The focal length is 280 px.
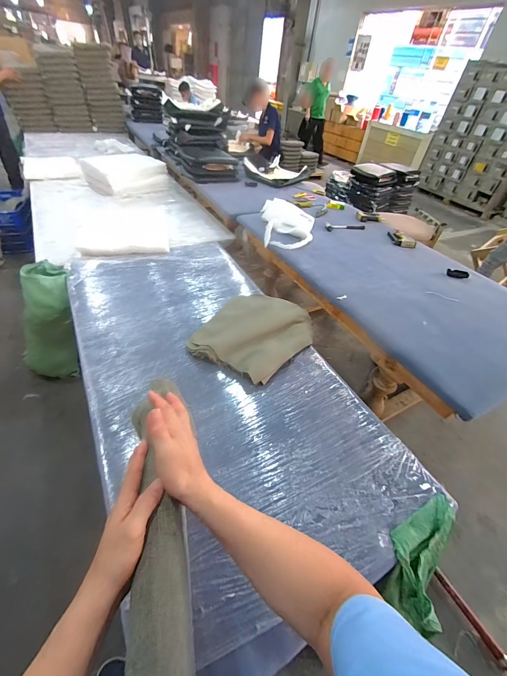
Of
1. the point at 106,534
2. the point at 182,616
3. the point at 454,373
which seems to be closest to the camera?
the point at 182,616

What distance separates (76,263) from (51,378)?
2.471ft

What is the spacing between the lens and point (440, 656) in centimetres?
25.2

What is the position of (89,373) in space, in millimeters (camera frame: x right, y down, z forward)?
(-612, 134, 1063)

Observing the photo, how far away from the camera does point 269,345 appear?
118.5 cm

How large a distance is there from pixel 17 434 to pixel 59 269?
0.898 metres

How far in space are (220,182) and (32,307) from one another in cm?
175.3

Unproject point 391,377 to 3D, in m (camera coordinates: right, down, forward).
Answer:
(0.598, 0.172, 1.232)

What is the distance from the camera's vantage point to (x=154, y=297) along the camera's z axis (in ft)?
4.740

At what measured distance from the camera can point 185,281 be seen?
61.98 inches

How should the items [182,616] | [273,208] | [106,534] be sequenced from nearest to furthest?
[182,616] → [106,534] → [273,208]

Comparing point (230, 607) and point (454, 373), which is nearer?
point (230, 607)

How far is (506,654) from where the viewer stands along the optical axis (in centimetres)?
104.9

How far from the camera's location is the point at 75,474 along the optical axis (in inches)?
58.35

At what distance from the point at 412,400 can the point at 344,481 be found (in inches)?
44.58

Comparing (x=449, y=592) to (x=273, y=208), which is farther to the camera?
(x=273, y=208)

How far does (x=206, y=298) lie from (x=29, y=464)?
4.012 feet

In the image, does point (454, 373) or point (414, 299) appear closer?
point (454, 373)

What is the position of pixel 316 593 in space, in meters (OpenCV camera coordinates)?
(0.073, 0.296, 0.330)

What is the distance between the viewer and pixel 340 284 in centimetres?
146.3

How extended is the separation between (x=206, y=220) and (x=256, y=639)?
2168mm

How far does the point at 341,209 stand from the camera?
220.1cm

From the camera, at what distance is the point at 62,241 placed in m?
1.732
